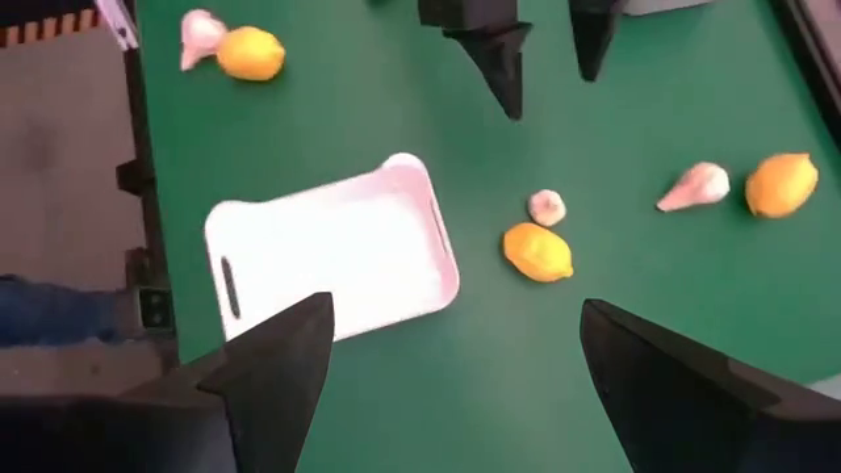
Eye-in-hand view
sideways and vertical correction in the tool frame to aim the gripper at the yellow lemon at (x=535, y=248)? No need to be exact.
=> It's 9 cm right and 9 cm down in the gripper's frame.
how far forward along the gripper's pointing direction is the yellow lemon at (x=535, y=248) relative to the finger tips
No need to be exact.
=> About 27 cm, forward only.
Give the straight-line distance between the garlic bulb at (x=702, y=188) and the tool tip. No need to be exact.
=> 41 cm from the fingertips.
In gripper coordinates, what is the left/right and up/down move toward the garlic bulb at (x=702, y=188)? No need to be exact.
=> To center the garlic bulb at (x=702, y=188) on the tool axis, the gripper moves 26 cm right and 4 cm down.
